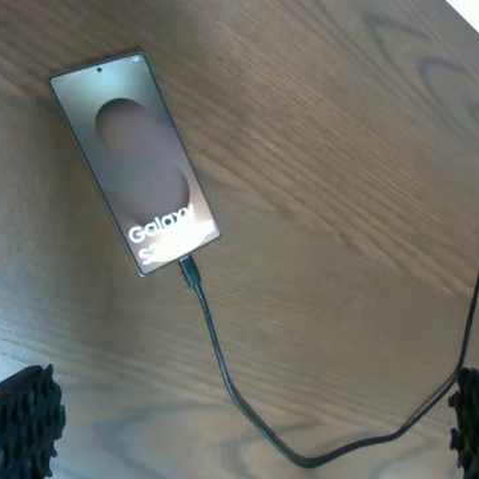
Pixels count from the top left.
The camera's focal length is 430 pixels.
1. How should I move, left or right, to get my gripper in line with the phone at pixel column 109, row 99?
Left.
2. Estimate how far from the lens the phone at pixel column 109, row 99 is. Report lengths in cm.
Around 32.9cm.
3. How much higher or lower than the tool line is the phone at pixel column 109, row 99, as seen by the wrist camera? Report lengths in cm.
Up: 2.4cm.
